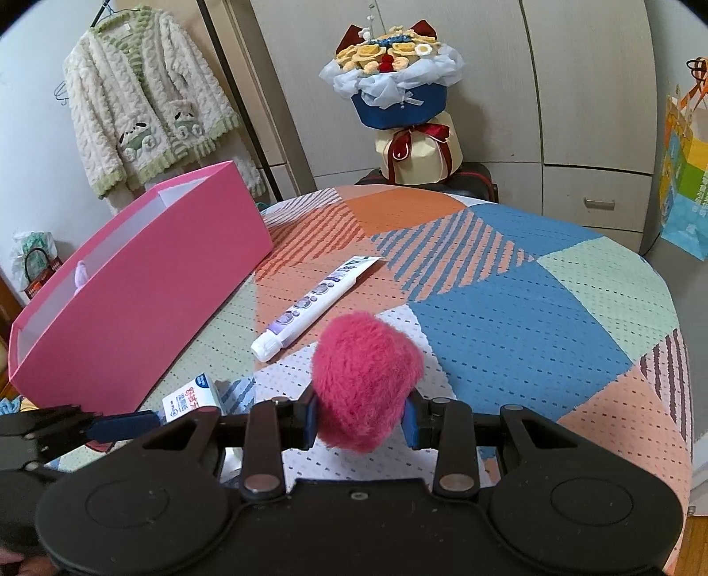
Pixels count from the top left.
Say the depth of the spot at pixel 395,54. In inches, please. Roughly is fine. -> 19 inches
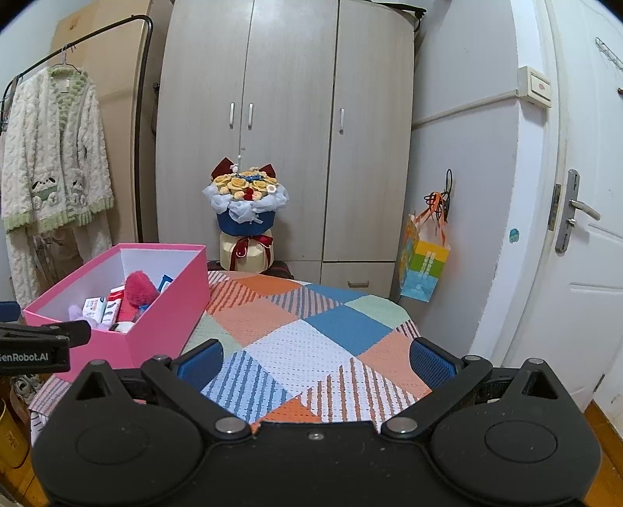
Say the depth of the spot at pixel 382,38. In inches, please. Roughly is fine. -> 36 inches
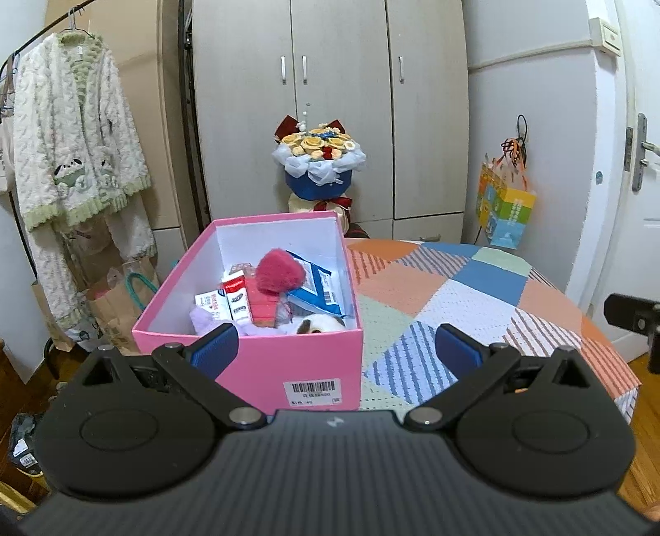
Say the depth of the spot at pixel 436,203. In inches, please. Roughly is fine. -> 49 inches
